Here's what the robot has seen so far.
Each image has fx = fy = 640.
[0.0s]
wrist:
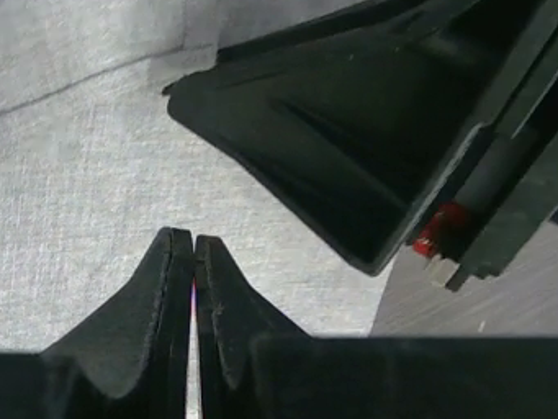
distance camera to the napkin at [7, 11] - 17.4 centimeters
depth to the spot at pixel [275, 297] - 29.4 centimeters
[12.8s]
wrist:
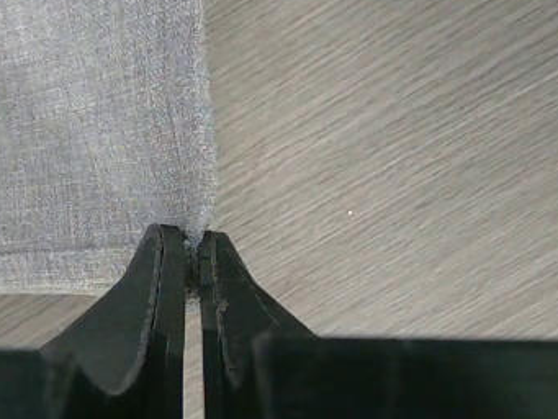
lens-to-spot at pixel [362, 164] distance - 23.7 centimeters
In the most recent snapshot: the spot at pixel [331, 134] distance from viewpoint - 23.0 centimeters
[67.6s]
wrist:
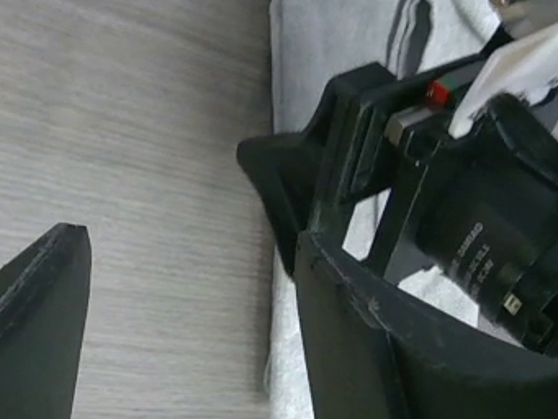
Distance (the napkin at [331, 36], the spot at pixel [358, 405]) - 27.1 centimeters
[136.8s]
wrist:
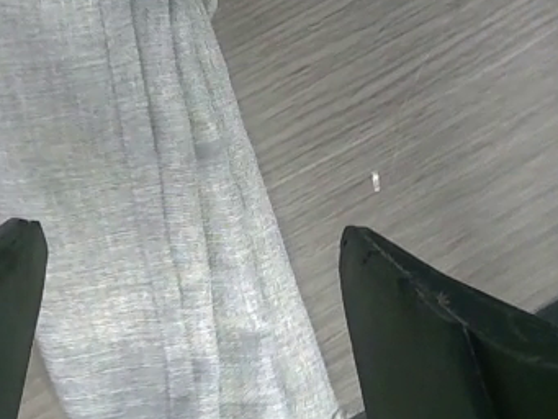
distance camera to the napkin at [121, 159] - 21.8 centimeters
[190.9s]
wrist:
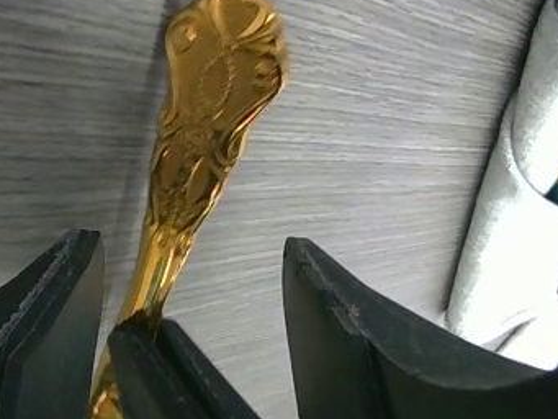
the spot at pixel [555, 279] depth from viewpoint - 41.8 centimeters
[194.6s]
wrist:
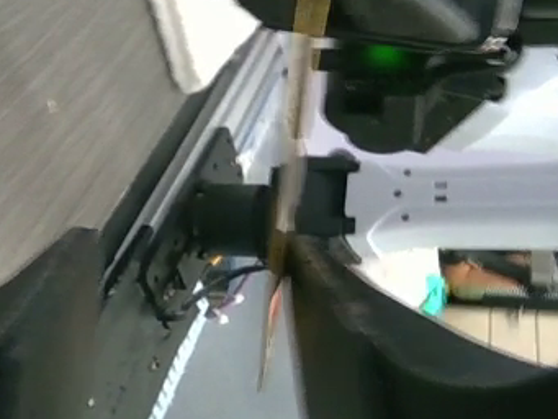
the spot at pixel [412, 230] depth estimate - 46.5 centimeters
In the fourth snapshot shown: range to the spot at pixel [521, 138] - 27.9 centimeters
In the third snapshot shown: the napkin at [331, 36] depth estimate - 33.9 centimeters
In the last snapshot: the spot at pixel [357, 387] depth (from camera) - 9.3 centimeters
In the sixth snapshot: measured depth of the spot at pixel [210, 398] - 60.5 centimeters
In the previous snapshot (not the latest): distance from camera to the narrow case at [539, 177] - 28.4 centimeters
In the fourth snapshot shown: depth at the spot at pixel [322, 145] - 25.2 centimeters
